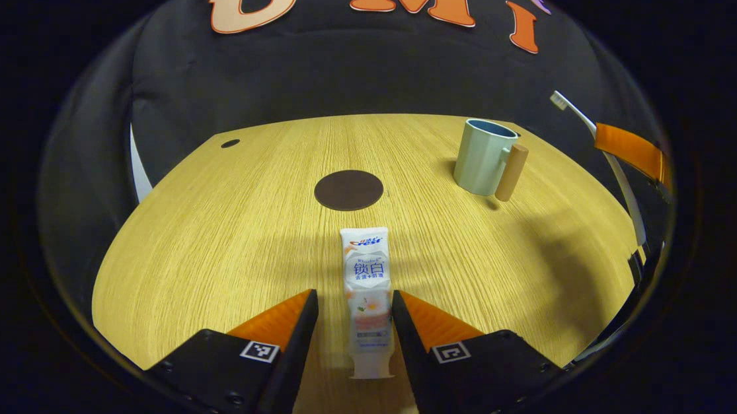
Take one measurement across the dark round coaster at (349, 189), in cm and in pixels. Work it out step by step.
True span ≈ 9.6 cm
Opposite edges: (314, 190), (383, 190)
Apparent span = 383 - 314 = 69 px
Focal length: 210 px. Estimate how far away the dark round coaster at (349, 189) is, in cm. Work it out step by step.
Depth = focal length * true span / apparent span = 210 * 9.6 / 69 = 29.2 cm
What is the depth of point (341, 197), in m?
0.28
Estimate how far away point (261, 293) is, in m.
0.17
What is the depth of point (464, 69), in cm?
47.4
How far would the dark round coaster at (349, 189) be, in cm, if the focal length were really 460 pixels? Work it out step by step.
Depth = focal length * true span / apparent span = 460 * 9.6 / 69 = 64.0 cm
